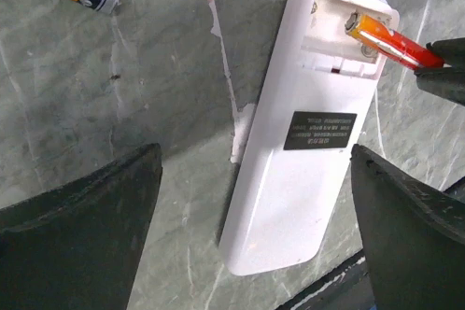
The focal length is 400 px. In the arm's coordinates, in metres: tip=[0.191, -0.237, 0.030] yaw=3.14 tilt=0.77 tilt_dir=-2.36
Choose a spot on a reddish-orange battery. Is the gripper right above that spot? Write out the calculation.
Reddish-orange battery: pixel (364, 27)
Spot straight below the gripper: (224, 130)
Offset right in the picture ≈ 0.046 m
Offset up in the picture ≈ 0.042 m
Picture right, in the arm's axes = (cos(yaw), sin(yaw)) = (cos(3.14), sin(3.14)) = (-1.000, 0.002)
Picture up, in the arm's axes = (-sin(yaw), cos(yaw)) = (-0.002, -1.000)
Move = offset right × picture right + offset up × picture up = 0.046 × (-1.000, 0.002) + 0.042 × (-0.002, -1.000) = (-0.046, -0.042) m
Goal = tip + move = (0.191, -0.237) + (-0.046, -0.042) = (0.145, -0.279) m
Length of the move = √((-0.046)² + (-0.042)²) = 0.062 m
Lined up (within 0.02 m)? 0.062 ≥ 0.02, so no
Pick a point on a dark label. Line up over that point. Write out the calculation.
Dark label: pixel (320, 130)
Spot straight below the gripper: (224, 130)
Offset right in the picture ≈ 0.036 m
Offset up in the picture ≈ -0.003 m
Picture right, in the arm's axes = (cos(yaw), sin(yaw)) = (cos(3.14), sin(3.14)) = (-1.000, 0.002)
Picture up, in the arm's axes = (-sin(yaw), cos(yaw)) = (-0.002, -1.000)
Move = offset right × picture right + offset up × picture up = 0.036 × (-1.000, 0.002) + (-0.003) × (-0.002, -1.000) = (-0.036, 0.003) m
Goal = tip + move = (0.191, -0.237) + (-0.036, 0.003) = (0.155, -0.234) m
Length of the move = √((-0.036)² + 0.003²) = 0.036 m
Lined up before moving (within 0.02 m)? 0.036 ≥ 0.02, so no
